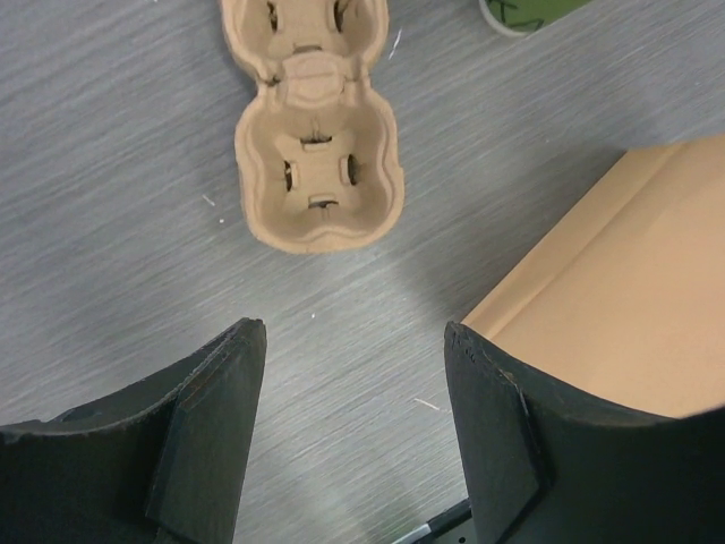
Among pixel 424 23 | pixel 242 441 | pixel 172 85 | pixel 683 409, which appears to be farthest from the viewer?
pixel 424 23

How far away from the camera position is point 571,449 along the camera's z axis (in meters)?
0.06

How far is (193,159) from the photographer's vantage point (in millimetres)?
329

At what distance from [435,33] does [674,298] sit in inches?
10.05

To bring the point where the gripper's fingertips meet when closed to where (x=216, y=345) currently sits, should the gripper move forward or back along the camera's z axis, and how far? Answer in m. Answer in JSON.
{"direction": "back", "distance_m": 0.031}

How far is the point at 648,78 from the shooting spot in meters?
0.37

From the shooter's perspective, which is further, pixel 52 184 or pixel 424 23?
pixel 424 23

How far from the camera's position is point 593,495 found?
2.36 inches

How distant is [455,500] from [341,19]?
40.4 cm

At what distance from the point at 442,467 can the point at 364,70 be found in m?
0.33

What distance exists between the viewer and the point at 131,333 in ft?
1.11

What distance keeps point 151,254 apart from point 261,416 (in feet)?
0.51

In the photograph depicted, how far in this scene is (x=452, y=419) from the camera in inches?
15.23

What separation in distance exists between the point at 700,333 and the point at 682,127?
277 mm

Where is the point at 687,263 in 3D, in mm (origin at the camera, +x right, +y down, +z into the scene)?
(165, -6, 224)

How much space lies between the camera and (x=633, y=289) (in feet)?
0.80

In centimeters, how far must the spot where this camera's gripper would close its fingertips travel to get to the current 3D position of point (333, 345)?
21.9

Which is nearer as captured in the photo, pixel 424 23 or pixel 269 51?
pixel 269 51

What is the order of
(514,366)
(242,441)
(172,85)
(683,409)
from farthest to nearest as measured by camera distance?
(172,85)
(683,409)
(242,441)
(514,366)

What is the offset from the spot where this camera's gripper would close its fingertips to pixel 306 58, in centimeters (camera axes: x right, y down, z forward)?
(-3.2, -15.2, 12.5)

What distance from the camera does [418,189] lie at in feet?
1.17

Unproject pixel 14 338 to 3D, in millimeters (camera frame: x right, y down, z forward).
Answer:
(-260, 47, 327)

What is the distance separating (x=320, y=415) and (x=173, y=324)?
138 millimetres

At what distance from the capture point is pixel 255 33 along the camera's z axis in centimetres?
28.3

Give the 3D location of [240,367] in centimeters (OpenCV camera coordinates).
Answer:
(-3.3, 2.5, 11.9)

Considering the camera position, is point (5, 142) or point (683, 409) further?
point (5, 142)

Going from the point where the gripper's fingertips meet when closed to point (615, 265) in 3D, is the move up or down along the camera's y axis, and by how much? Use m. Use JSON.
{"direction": "up", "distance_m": 0.024}
